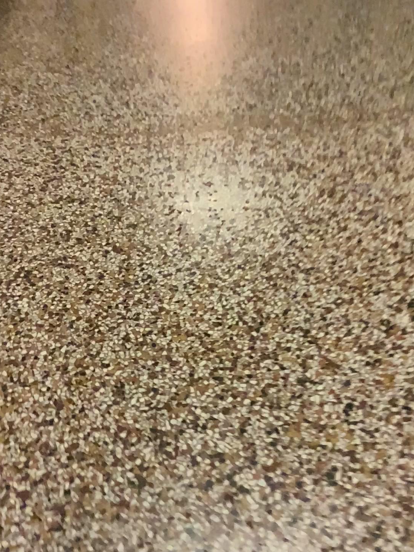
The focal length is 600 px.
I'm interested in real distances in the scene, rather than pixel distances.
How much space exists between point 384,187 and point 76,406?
127 centimetres

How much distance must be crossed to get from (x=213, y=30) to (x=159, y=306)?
212 cm

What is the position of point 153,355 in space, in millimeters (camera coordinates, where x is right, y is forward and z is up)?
(-136, 1530, -202)

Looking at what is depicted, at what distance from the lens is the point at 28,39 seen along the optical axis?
324cm

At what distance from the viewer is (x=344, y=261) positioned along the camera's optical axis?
1.78 metres

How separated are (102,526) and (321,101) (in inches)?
77.7

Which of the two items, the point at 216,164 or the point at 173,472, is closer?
the point at 173,472

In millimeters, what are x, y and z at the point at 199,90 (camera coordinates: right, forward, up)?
(-34, 2706, 819)

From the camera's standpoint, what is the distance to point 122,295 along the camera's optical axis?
1.70 meters

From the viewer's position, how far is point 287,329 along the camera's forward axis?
5.19 ft

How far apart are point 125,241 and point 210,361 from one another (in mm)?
564

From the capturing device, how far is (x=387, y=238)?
1.85m

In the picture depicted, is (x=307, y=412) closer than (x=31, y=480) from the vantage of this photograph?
No

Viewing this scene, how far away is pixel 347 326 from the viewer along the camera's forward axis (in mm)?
1579

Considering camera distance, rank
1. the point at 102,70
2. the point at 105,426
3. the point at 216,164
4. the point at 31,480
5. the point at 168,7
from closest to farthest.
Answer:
the point at 31,480
the point at 105,426
the point at 216,164
the point at 102,70
the point at 168,7

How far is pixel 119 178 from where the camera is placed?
2163mm

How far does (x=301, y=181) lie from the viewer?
2.11 meters

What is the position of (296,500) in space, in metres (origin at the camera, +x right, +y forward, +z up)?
(0.18, 1.22, -0.46)

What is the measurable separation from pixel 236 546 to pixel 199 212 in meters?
1.12

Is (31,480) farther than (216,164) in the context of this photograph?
No

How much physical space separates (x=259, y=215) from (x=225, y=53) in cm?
139

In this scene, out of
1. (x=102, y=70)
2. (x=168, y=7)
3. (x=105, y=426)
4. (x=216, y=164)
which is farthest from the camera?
(x=168, y=7)

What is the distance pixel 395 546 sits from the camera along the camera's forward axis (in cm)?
114
